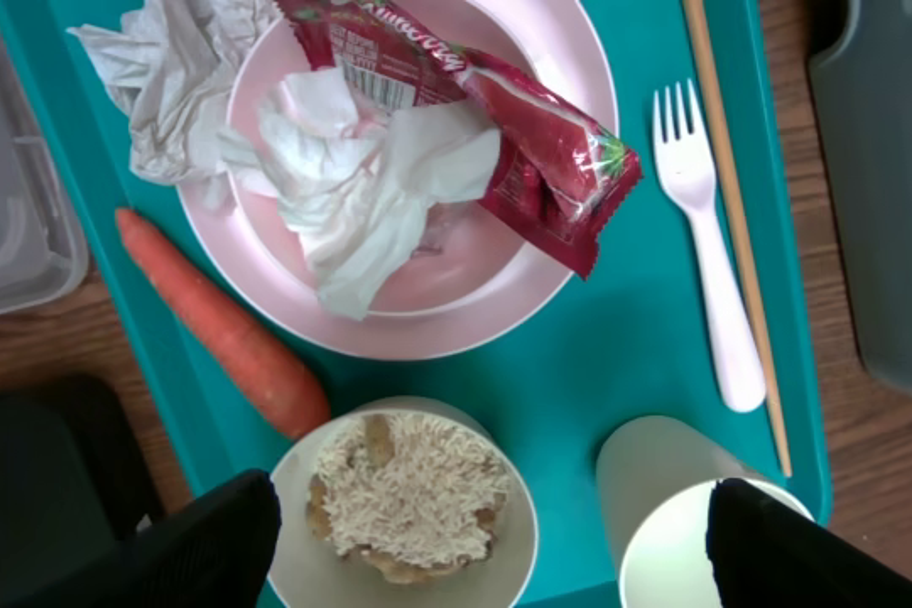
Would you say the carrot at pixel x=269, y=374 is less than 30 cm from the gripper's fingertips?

yep

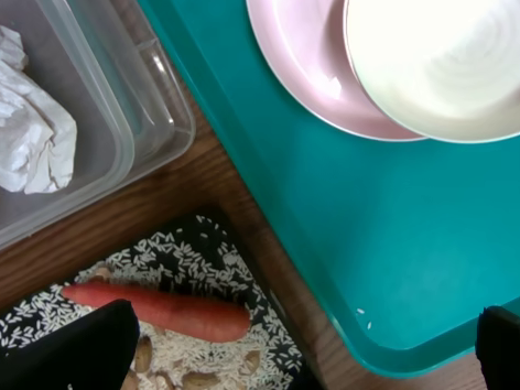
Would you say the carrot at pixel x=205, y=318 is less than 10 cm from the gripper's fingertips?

nope

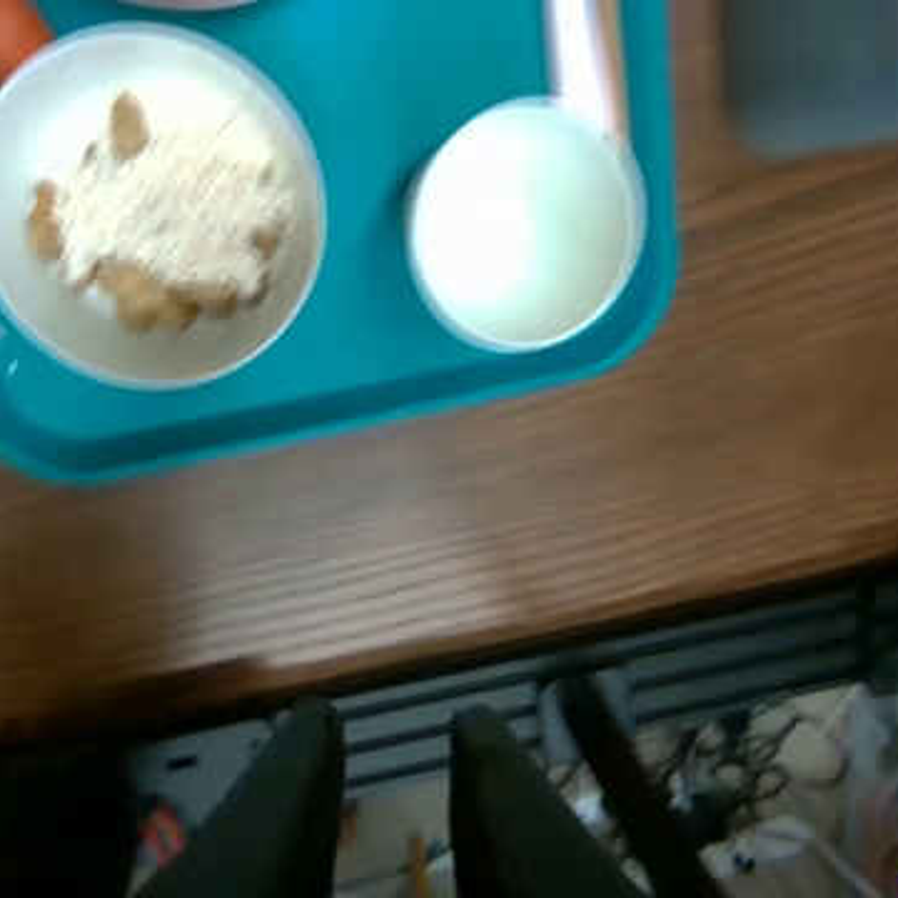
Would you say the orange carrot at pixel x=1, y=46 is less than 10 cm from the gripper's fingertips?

nope

